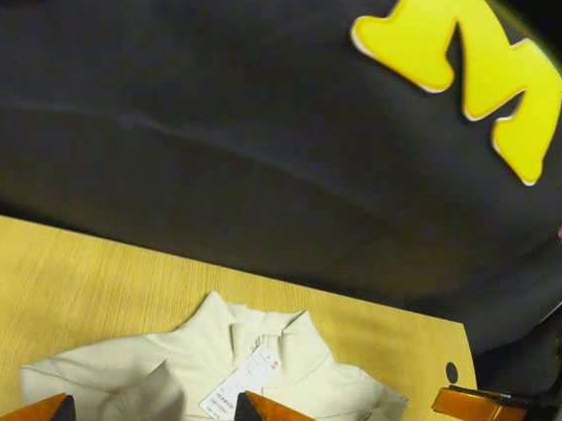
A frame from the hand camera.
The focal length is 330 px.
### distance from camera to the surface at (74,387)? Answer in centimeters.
19.3

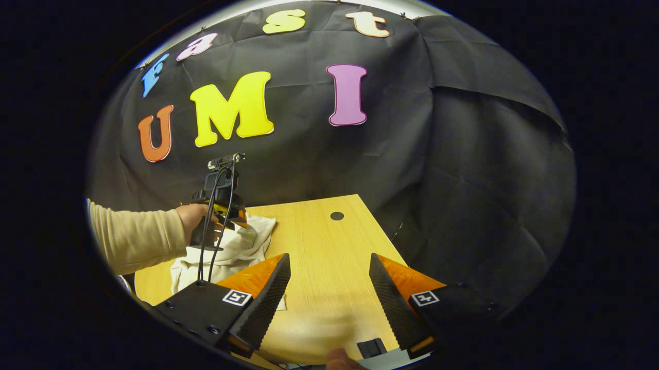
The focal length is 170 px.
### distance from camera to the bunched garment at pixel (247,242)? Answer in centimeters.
45.9

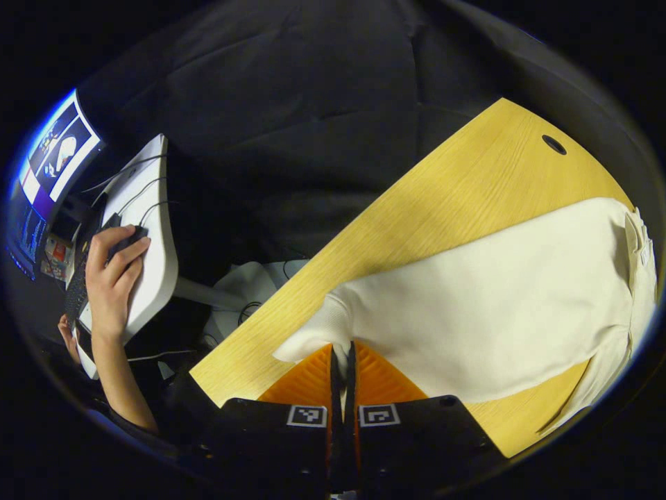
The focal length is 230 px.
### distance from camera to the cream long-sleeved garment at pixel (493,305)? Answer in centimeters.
14.1

